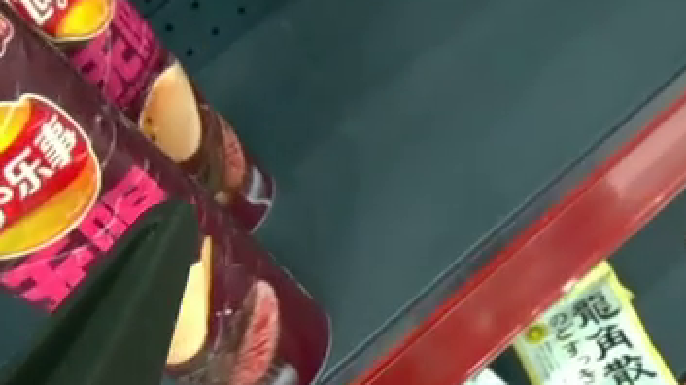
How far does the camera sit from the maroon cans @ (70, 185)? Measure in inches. 7.6 inches or so.
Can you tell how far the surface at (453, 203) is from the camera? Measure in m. Somewhere near 0.314 metres.
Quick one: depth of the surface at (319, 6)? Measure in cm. About 48.1 centimetres.
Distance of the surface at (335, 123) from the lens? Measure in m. The surface at (335, 123) sits about 0.395 metres away.
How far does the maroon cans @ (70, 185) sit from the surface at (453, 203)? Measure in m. I'd say 0.180 metres.
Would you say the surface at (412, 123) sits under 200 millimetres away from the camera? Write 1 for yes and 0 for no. 0
